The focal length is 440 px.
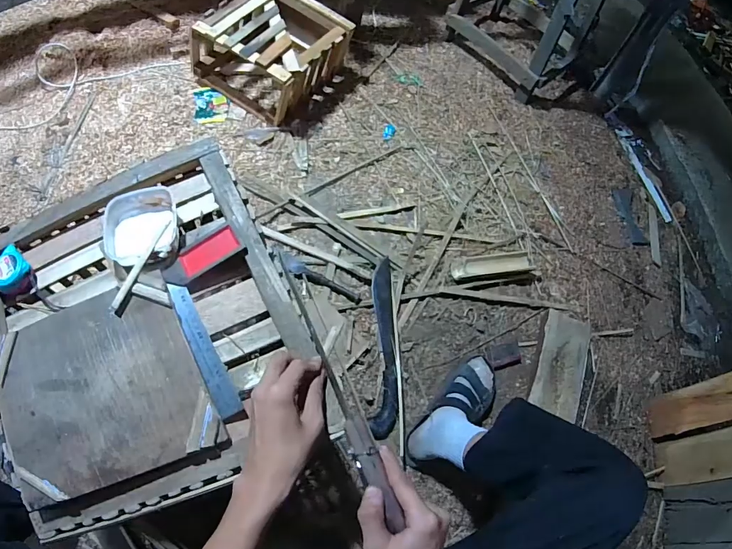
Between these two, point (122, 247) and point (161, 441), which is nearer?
point (161, 441)

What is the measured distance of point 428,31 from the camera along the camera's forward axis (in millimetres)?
1371

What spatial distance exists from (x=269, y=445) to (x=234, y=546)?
0.330 feet

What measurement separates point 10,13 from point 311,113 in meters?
1.151

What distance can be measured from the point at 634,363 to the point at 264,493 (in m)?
1.069

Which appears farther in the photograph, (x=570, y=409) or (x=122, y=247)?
(x=570, y=409)

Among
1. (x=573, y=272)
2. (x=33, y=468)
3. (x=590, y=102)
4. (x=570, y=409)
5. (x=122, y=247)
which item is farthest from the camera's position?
(x=590, y=102)

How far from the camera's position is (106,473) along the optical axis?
0.355 metres

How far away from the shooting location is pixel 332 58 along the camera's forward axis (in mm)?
1064

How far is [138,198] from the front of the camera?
501 mm

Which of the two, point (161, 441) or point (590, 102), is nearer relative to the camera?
point (161, 441)

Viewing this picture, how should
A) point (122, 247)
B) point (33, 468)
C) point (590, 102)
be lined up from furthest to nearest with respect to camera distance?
point (590, 102) → point (122, 247) → point (33, 468)

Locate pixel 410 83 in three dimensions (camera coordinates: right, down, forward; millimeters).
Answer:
(147, -568, 1220)

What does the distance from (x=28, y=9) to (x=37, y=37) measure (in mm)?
155

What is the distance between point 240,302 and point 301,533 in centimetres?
53.9

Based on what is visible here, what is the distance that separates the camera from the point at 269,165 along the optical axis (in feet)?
3.301

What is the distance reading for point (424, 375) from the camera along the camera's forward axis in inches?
35.49

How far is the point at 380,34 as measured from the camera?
50.16 inches

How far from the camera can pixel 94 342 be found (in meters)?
0.407

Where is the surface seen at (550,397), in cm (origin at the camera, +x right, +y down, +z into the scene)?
(41.1, 26.0, 87.0)

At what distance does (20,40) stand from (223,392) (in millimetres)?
1399

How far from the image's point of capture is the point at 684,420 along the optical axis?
0.850m

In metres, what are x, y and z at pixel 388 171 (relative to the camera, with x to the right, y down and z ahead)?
(0.058, -0.251, 1.057)
